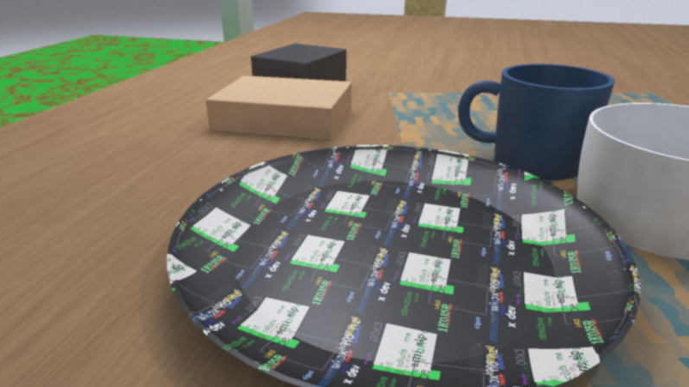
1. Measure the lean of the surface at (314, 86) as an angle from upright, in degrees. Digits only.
90
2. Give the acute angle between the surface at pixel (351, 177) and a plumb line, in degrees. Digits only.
71
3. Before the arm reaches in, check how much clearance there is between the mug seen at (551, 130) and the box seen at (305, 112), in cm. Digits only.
11.1
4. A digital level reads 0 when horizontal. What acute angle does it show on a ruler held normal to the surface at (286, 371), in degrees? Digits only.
56
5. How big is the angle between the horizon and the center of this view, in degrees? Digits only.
27
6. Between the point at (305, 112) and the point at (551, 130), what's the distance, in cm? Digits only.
20.9
